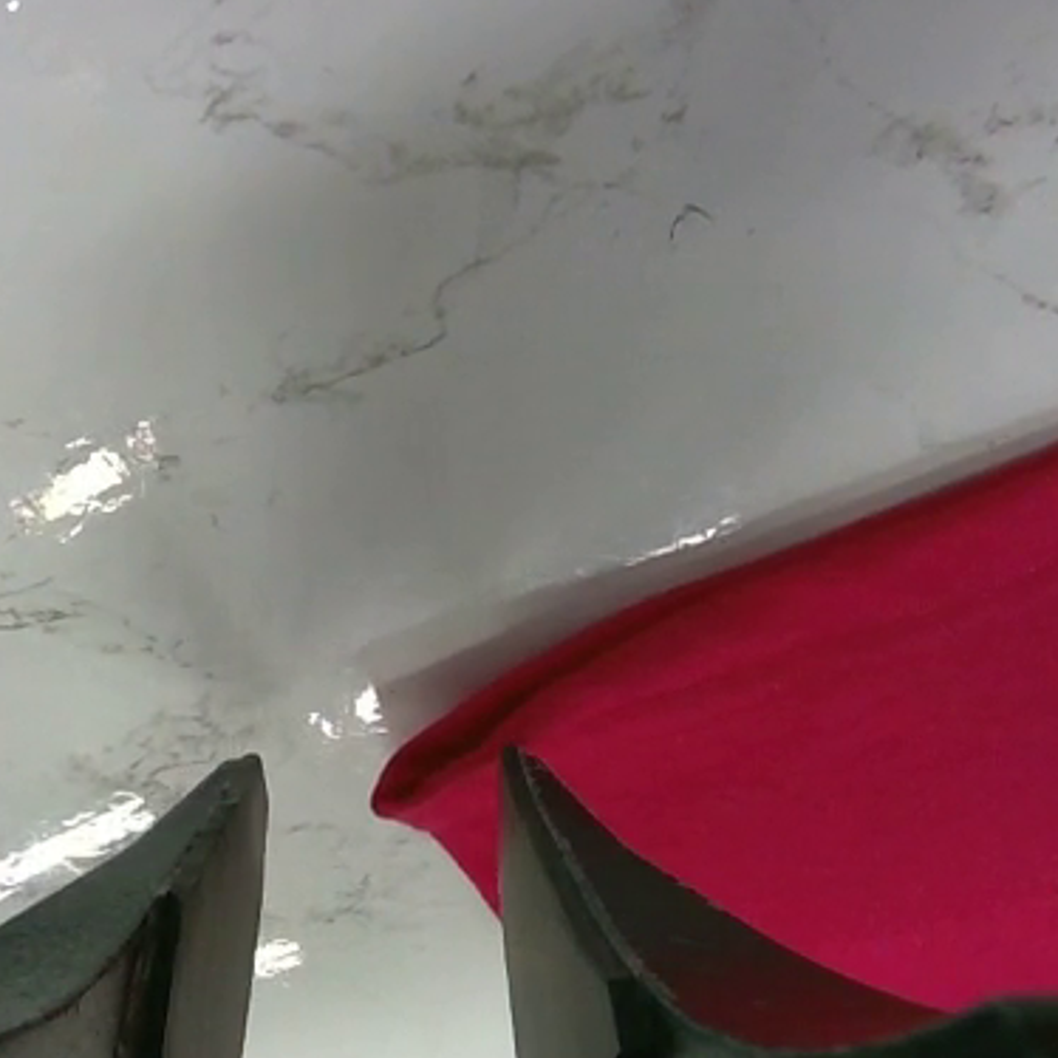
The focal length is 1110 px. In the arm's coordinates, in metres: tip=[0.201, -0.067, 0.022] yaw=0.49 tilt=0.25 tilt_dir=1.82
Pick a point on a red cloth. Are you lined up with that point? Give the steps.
Red cloth: pixel (949, 742)
Where the gripper would land: (365, 710)
Offset right in the image ≈ 0.089 m
Offset up in the image ≈ -0.008 m
Image right, in the arm's axes = (cos(yaw), sin(yaw)) = (cos(0.49), sin(0.49)) = (0.882, 0.471)
Image up, in the arm's axes = (-sin(yaw), cos(yaw)) = (-0.471, 0.882)
Move = offset right * image right + offset up * image up = 0.089 * (0.882, 0.471) + (-0.008) * (-0.471, 0.882) = (0.082, 0.035) m
Goal = tip + move = (0.201, -0.067) + (0.082, 0.035) = (0.283, -0.032) m
Length of the move = sqrt(0.082^2 + 0.035^2) = 0.089 m
Lined up (within 0.02 m)? 0.089 >= 0.02, so no
